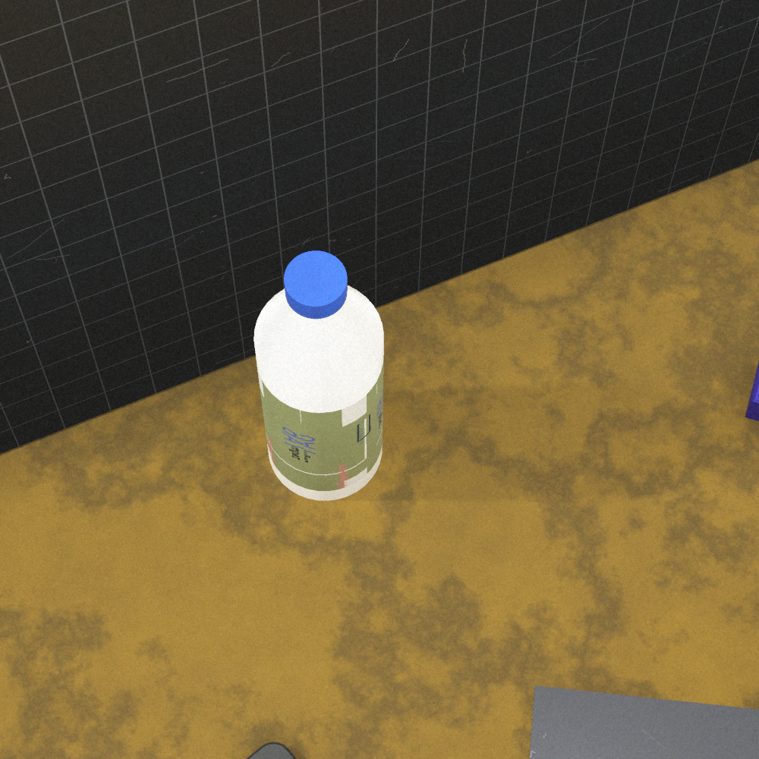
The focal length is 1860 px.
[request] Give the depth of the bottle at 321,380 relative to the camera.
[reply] around 91.7 centimetres
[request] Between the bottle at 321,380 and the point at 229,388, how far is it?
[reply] around 17.6 centimetres
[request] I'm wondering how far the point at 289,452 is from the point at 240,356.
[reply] around 35.7 centimetres
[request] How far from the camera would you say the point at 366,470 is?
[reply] around 104.0 centimetres
